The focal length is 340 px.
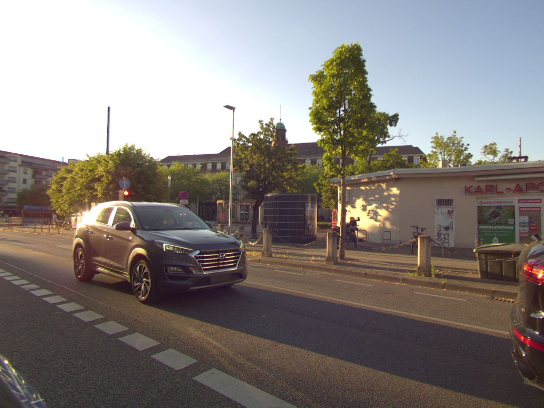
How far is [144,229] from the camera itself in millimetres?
5825

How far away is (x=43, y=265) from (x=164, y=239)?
619 cm

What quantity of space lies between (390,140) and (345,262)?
18851 millimetres

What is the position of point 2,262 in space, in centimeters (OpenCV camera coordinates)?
(-793, 167, 1016)

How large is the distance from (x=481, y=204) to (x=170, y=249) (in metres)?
16.5

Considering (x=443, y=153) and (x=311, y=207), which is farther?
(x=443, y=153)

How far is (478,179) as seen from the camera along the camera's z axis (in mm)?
16473

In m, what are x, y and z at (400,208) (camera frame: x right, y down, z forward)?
(6.93, 0.27, 18.22)

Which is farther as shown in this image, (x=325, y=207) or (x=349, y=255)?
(x=325, y=207)

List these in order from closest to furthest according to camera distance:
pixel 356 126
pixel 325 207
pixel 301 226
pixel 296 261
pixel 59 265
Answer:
1. pixel 59 265
2. pixel 356 126
3. pixel 296 261
4. pixel 301 226
5. pixel 325 207

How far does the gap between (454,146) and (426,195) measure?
17984 millimetres

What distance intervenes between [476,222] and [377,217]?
4.98 metres

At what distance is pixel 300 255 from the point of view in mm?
13105

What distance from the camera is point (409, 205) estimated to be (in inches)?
710

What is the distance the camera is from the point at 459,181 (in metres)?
17.0

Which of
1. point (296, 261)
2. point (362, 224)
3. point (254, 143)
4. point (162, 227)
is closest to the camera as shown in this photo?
point (162, 227)

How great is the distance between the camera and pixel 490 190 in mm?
16303

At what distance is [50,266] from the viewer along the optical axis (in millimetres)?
9368

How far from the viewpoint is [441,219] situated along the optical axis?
17.3 metres

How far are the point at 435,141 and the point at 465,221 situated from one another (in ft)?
58.7

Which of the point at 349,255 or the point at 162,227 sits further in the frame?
the point at 349,255

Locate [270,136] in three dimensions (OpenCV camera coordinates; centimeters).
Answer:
(-7, -439, 2273)

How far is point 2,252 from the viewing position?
12.7m
